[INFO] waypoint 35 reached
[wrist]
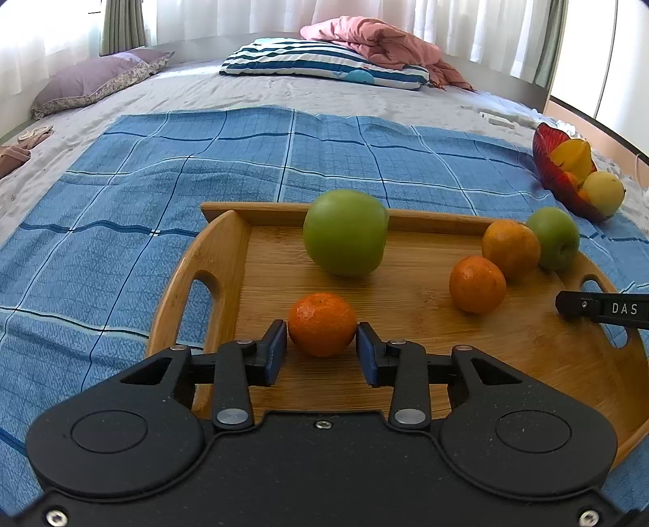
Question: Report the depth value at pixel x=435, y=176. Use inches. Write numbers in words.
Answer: Fourteen inches.

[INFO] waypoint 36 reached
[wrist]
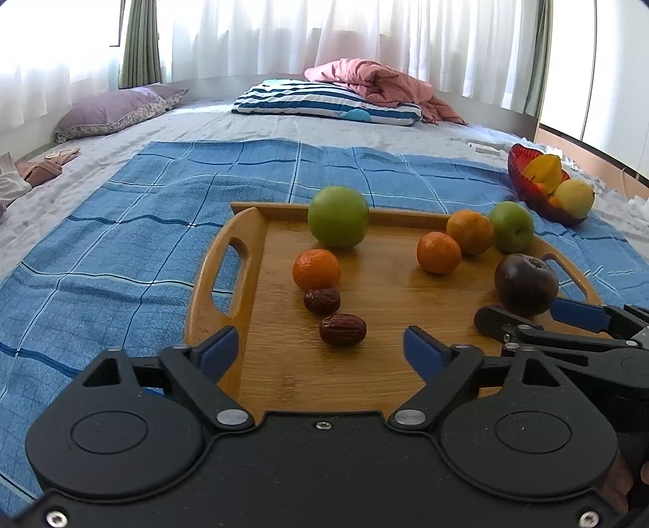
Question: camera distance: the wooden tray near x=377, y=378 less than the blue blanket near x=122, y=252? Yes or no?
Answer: Yes.

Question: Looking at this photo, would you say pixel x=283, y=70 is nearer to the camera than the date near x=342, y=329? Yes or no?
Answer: No.

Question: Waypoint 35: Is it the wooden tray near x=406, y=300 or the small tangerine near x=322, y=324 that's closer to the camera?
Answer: The small tangerine.

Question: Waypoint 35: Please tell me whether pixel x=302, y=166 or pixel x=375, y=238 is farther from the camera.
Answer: Pixel x=302, y=166.

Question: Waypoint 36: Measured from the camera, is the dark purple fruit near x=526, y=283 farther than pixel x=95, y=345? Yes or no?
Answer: Yes.

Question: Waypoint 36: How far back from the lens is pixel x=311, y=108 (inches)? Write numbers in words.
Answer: Thirty-eight inches.

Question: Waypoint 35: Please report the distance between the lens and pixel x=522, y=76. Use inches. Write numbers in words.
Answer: Forty-eight inches.

